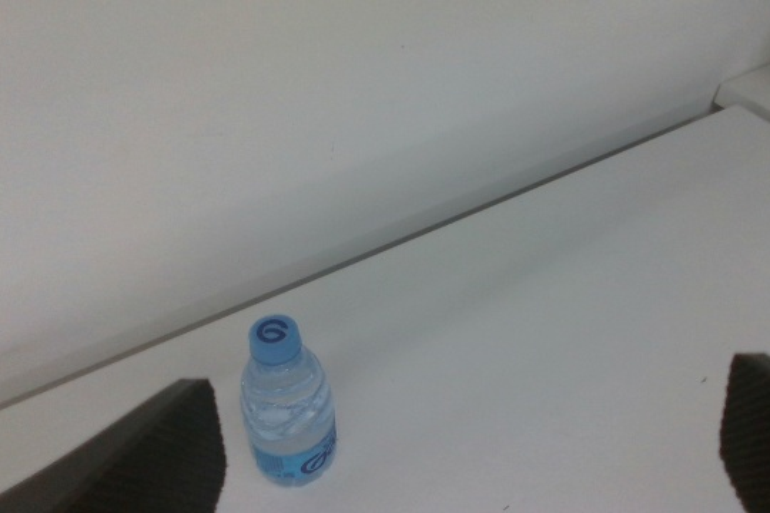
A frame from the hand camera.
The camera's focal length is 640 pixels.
the bottle lateral offset from jaws:
113 millimetres to the left.
remaining gripper advance to the bottle:
284 millimetres.
